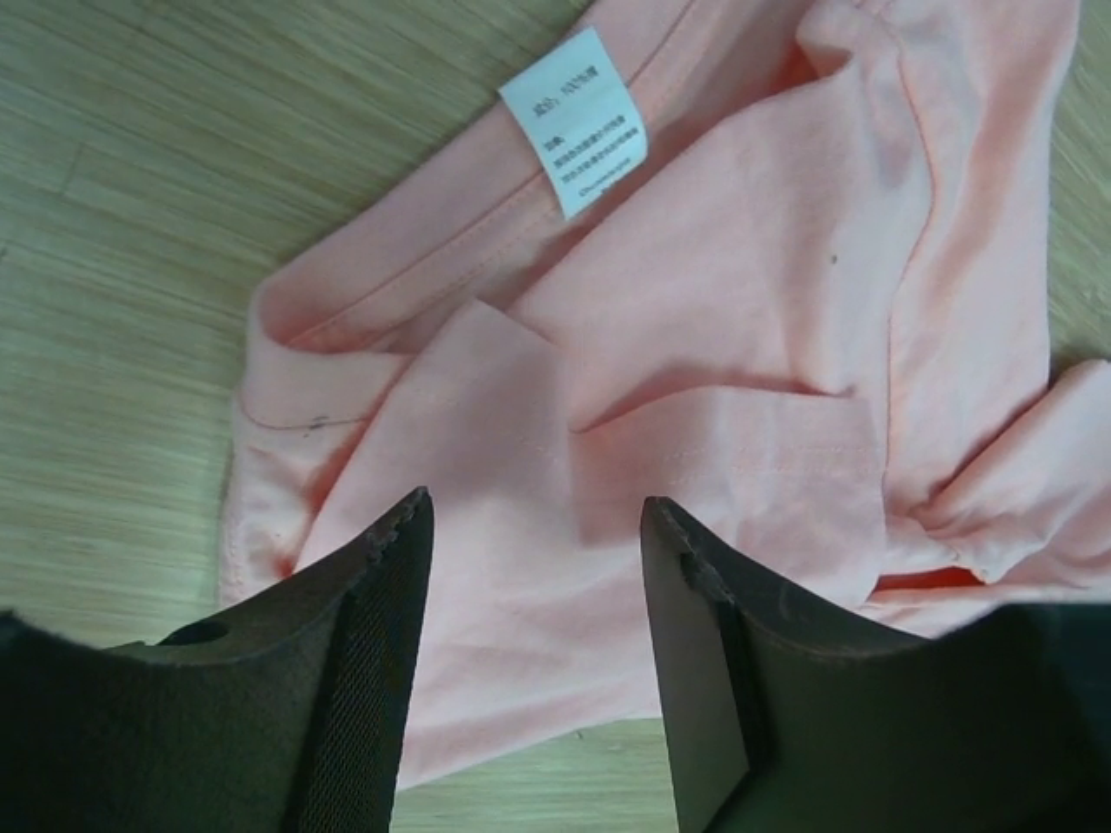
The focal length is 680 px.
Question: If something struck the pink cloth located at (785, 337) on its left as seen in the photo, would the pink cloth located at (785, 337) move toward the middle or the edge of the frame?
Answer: the edge

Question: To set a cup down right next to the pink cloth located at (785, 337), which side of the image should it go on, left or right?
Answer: right

